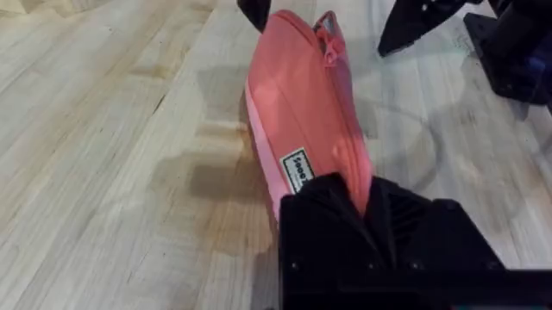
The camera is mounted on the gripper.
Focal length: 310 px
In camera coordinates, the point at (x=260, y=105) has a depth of 11 inches.
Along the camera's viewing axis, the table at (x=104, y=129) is 11 inches out.
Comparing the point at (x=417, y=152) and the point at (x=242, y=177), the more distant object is the point at (x=417, y=152).
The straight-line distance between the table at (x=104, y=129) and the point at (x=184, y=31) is 7 inches.
